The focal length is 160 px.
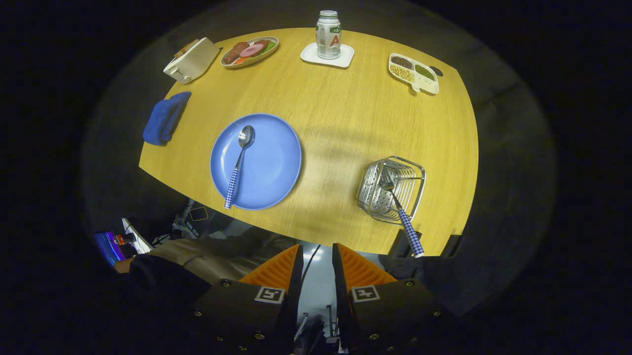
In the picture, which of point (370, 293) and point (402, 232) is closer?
point (370, 293)

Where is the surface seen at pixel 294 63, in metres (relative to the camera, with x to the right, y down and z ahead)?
(-0.069, -0.382, 0.323)

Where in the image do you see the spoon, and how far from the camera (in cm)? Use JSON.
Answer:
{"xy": [238, 165], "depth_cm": 29.9}

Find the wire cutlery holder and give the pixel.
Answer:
(390, 190)

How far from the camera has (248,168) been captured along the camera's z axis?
312mm

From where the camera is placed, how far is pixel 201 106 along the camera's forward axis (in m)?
0.34

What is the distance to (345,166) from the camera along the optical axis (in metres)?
0.31

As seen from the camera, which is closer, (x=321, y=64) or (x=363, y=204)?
(x=363, y=204)

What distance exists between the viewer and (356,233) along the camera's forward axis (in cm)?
30.7

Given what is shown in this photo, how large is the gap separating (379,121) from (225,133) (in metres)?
0.34

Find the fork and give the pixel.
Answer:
[400,209]

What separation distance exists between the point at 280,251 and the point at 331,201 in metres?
0.32

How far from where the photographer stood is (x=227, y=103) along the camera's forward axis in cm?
32.9

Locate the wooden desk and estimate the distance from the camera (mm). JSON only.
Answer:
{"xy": [345, 114], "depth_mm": 316}

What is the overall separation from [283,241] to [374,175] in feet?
1.46

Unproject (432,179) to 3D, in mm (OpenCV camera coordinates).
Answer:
(255, -11, 303)

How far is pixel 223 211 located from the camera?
0.32 metres

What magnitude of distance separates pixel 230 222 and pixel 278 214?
0.89m

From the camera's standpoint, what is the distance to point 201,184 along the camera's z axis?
32.6 cm

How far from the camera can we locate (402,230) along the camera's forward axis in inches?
11.67

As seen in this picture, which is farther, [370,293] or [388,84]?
[388,84]
